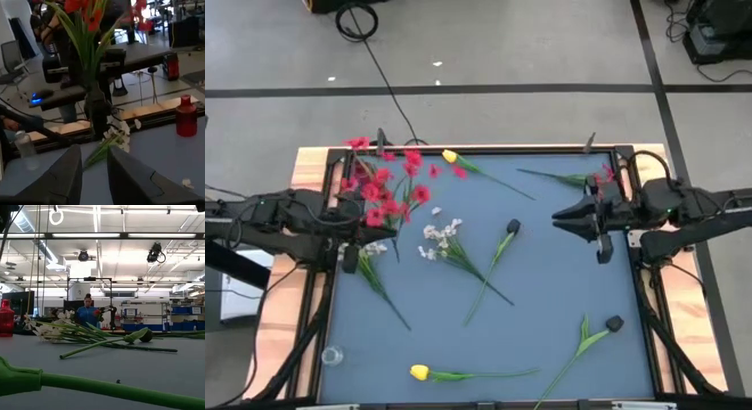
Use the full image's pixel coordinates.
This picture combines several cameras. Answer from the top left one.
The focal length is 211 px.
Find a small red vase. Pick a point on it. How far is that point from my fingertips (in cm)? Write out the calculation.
Where the fingertips would meet: pixel (96, 153), depth ≈ 10.9 cm
Small red vase: pixel (184, 116), depth ≈ 62.5 cm
Forward = object depth - fingertip depth = 62.5 - 10.9 = 51.6 cm
Right of the fingertips ≈ 31.5 cm
Down from the fingertips ≈ -2.0 cm
Total distance = sqrt(forward^2 + right^2 + down^2) = sqrt(51.6^2 + 31.5^2 + (-2.0)^2) = 60.5 cm
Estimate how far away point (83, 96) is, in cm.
107.7
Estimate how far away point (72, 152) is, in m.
0.095
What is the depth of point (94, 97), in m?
0.706
